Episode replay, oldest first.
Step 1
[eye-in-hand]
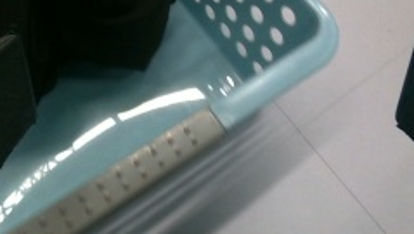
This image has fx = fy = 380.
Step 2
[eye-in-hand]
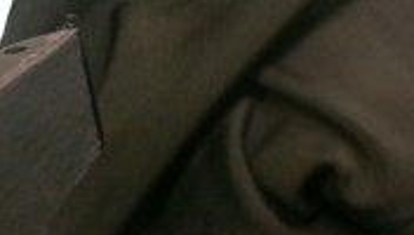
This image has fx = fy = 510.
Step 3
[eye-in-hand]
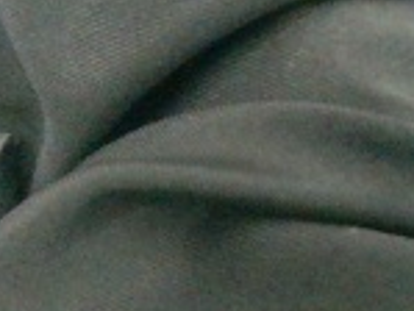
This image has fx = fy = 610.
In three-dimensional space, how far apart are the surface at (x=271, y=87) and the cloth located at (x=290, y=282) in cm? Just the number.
2.4
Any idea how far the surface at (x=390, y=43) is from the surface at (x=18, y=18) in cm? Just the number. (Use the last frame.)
4.7
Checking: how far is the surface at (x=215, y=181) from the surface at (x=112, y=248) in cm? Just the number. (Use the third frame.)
1.3
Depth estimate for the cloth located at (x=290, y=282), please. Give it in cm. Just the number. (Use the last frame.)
6.0
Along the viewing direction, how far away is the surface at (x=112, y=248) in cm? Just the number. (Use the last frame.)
6.4
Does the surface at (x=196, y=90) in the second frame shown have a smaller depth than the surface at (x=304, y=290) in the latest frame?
Nope
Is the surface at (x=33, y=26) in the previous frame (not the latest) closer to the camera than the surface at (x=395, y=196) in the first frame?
Yep
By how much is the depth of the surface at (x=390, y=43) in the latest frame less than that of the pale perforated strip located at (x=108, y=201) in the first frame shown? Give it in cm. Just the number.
4.2
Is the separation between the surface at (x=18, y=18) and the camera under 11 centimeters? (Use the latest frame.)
Yep
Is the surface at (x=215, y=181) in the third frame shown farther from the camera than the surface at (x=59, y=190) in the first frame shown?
Nope
